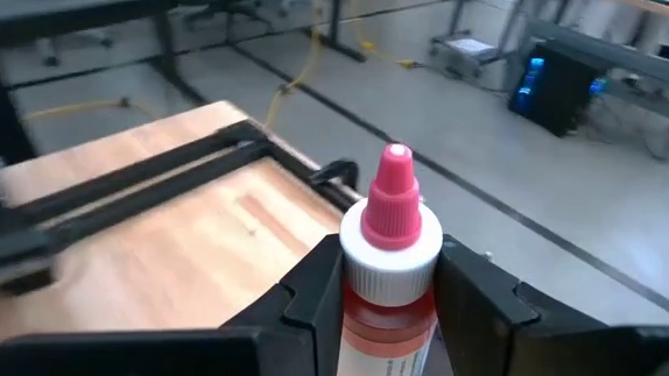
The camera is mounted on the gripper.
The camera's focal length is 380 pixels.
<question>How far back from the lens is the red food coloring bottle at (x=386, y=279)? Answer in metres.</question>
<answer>Around 0.090 m</answer>
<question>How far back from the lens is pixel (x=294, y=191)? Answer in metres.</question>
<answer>Around 0.538 m</answer>
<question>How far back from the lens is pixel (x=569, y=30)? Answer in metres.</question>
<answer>Around 2.293 m</answer>
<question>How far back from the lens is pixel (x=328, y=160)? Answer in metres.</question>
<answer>Around 1.953 m</answer>
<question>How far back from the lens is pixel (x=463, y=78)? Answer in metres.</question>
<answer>Around 2.907 m</answer>
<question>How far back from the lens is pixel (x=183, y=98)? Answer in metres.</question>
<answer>Around 2.264 m</answer>
